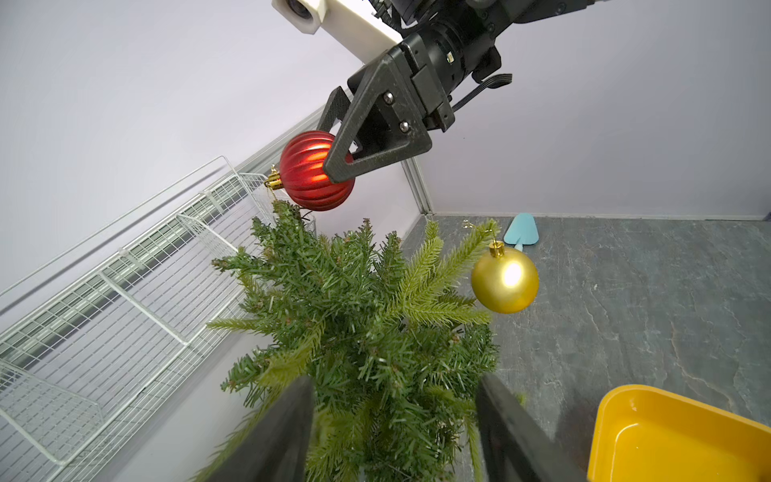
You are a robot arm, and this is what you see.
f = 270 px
Q: When the ribbed red ornament at (309, 186) and the matte gold bauble at (504, 275) are slid together sideways, which edge of the matte gold bauble at (504, 275) makes contact, left or right?
A) right
B) left
A: B) left
Q: Compared with the ribbed red ornament at (309, 186), does the matte gold bauble at (504, 275) have more room between it and the photo's bottom edge?
A) no
B) yes
A: A) no
Q: Were the wrist camera rolled upside down about its lens axis, would the matte gold bauble at (504, 275) show up to the right or left of the ribbed red ornament at (309, 186)?
A) right
B) left
A: B) left
